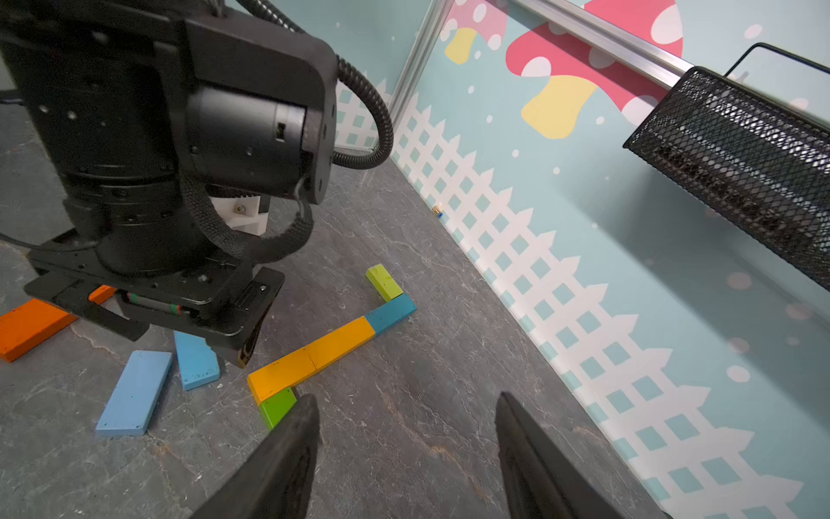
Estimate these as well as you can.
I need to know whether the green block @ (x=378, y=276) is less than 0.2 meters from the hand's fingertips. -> Nope
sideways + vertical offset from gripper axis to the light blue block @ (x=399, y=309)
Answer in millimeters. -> 17 millimeters to the left / 179 millimeters down
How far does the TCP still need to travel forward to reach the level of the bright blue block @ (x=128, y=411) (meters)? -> Approximately 0.089 meters
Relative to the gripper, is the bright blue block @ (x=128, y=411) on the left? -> Yep
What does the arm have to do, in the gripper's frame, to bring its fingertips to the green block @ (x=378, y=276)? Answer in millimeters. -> 50 millimeters to the left / 153 millimeters down / 336 millimeters forward
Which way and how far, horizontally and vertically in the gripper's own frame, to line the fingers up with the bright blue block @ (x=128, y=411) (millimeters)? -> 226 millimeters to the left / 123 millimeters down
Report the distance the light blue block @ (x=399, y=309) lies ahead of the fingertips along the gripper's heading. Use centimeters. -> Approximately 29.3 centimeters
